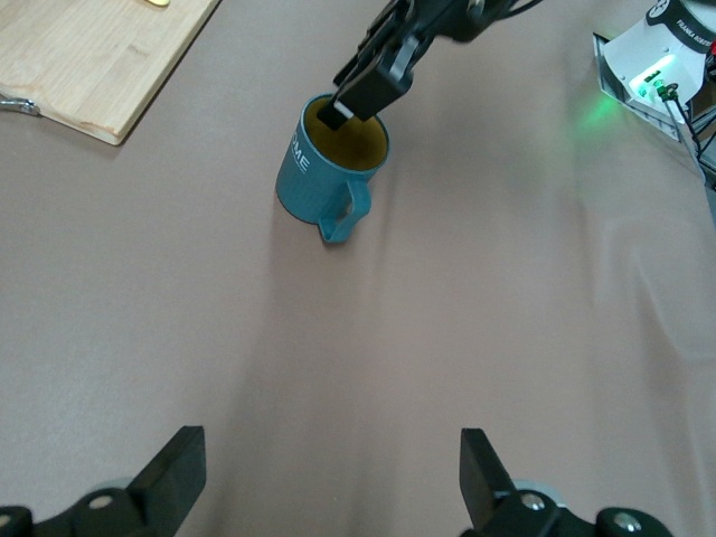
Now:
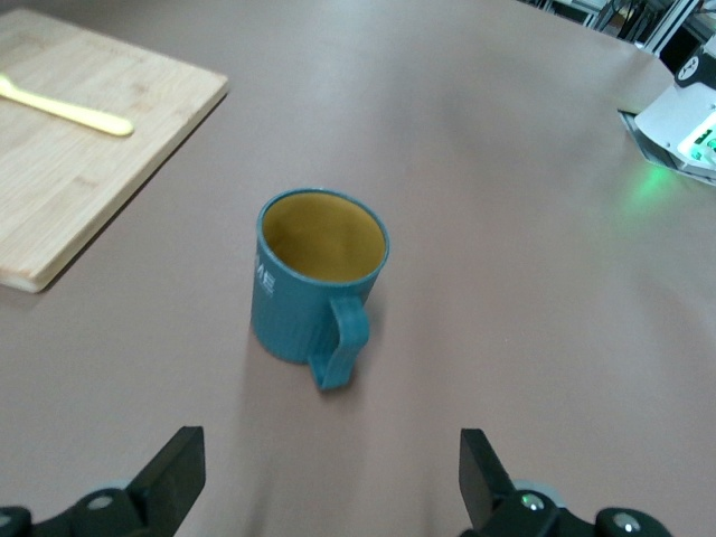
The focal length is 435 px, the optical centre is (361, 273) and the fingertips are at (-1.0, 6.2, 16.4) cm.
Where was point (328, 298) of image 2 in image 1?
[345, 180]
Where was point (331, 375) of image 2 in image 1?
[337, 234]
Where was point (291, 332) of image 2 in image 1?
[311, 201]
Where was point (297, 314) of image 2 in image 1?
[318, 189]
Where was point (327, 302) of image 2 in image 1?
[344, 183]
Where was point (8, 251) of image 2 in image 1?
[93, 108]
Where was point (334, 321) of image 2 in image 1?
[347, 197]
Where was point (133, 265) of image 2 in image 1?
[185, 131]
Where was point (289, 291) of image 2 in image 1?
[317, 171]
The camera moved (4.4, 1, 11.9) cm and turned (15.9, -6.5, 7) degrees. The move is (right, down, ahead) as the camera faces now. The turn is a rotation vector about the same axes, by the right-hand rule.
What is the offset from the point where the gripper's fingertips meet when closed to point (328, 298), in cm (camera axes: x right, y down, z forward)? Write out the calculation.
Same point in image 1: (345, 180)
Lens distortion: small
Without the rotation = (345, 180) rotated by (-15.9, 6.5, -7) degrees = (391, 302)
Parallax in x = 391 − 328 = 63 px
Pixels from centre = 391 − 361 = 30 px
Depth = (focal length × move right − pixels from centre × move ahead) / parallax = (435 × 4.4 − 30 × 11.9) / 63 = (1914 − 357) / 63 = 1557 / 63 = 24.7 cm
Right of the camera = (x − centre x) × depth / focal length = (328 − 361) × 24.7 / 435 = -1.9 cm
Down from the camera = (y − centre y) × depth / focal length = (298 − 273) × 24.7 / 435 = 1.4 cm
From the fingertips = (right, down, depth) − fingertips = (-1.9, 1.4, 24.7) − (-1.0, 6.2, 16.4) = (-0.9, -4.8, 8.3) cm
Would closing now pinch that exact spot? no
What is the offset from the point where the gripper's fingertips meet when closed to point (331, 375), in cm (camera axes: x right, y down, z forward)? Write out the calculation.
Same point in image 1: (337, 234)
Lens distortion: small
Without the rotation = (337, 234) rotated by (-15.9, 6.5, -7) degrees = (389, 356)
Parallax in x = 389 − 331 = 58 px
Pixels from centre = 389 − 361 = 28 px
Depth = (focal length × move right − pixels from centre × move ahead) / parallax = (435 × 4.4 − 28 × 11.9) / 58 = (1914 − 333.2) / 58 = 1580.8 / 58 = 27.3 cm
Right of the camera = (x − centre x) × depth / focal length = (331 − 361) × 27.3 / 435 = -1.9 cm
Down from the camera = (y − centre y) × depth / focal length = (375 − 273) × 27.3 / 435 = 6.4 cm
From the fingertips = (right, down, depth) − fingertips = (-1.9, 6.4, 27.3) − (-1.0, 6.2, 16.4) = (-0.9, 0.2, 10.9) cm
Would closing now pinch that exact spot? no
